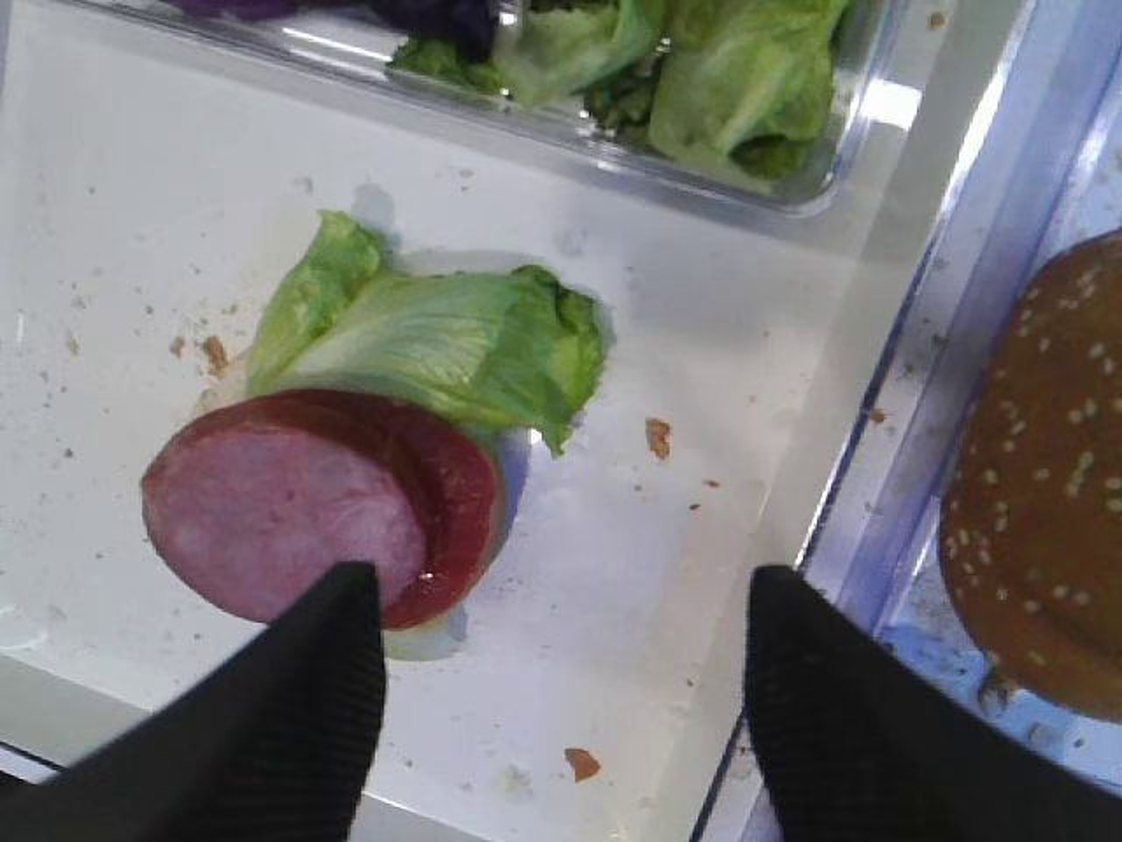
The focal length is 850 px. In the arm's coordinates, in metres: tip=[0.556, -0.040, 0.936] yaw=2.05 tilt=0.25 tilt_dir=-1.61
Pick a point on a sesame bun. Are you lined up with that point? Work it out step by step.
Sesame bun: at (1029, 534)
Where the gripper would land: (656, 415)
Offset right in the image ≈ 0.071 m
Offset up in the image ≈ 0.004 m
Image right, in the arm's axes = (cos(yaw), sin(yaw)) = (cos(2.05), sin(2.05)) = (-0.461, 0.887)
Image up, in the arm's axes = (-sin(yaw), cos(yaw)) = (-0.887, -0.461)
Move = offset right × image right + offset up × image up = 0.071 × (-0.461, 0.887) + 0.004 × (-0.887, -0.461) = (-0.036, 0.061) m
New position = tip + move = (0.556, -0.040) + (-0.036, 0.061) = (0.520, 0.021) m
Distance to move = √((-0.036)² + 0.061²) = 0.071 m
Lined up (within 0.02 m)? 0.071 ≥ 0.02, so no
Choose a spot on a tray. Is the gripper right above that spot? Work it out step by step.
Tray: at (169, 158)
Where the gripper would land: (656, 415)
Offset right in the image ≈ -0.134 m
Offset up in the image ≈ 0.064 m
Image right, in the arm's axes = (cos(yaw), sin(yaw)) = (cos(2.05), sin(2.05)) = (-0.461, 0.887)
Image up, in the arm's axes = (-sin(yaw), cos(yaw)) = (-0.887, -0.461)
Move = offset right × image right + offset up × image up = -0.134 × (-0.461, 0.887) + 0.064 × (-0.887, -0.461) = (0.005, -0.148) m
New position = tip + move = (0.556, -0.040) + (0.005, -0.148) = (0.561, -0.188) m
Distance to move = √(0.005² + (-0.148)²) = 0.148 m
Lined up (within 0.02 m)? 0.148 ≥ 0.02, so no
